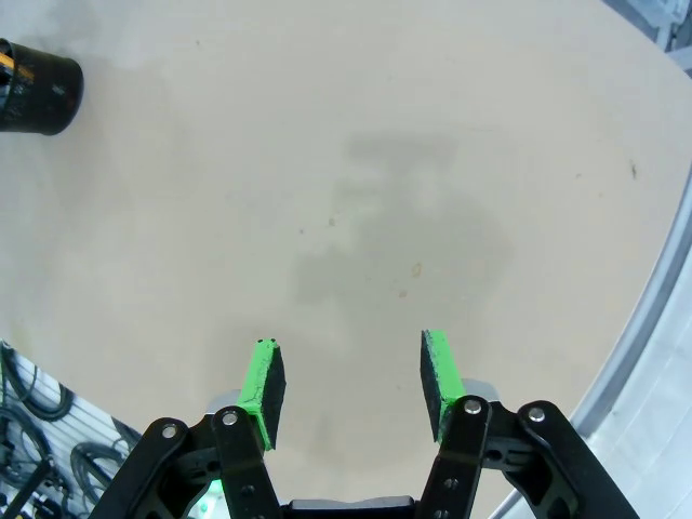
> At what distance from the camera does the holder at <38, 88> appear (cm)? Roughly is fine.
About 23cm from the camera.
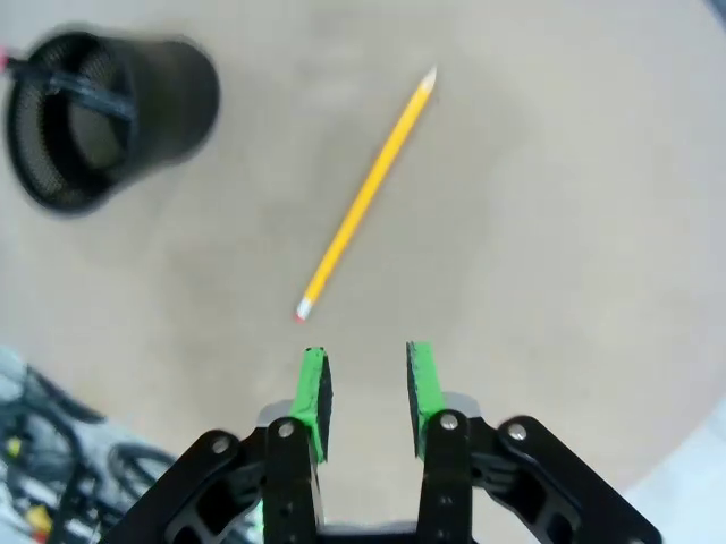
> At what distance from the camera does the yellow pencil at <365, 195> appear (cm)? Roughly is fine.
About 24cm from the camera.
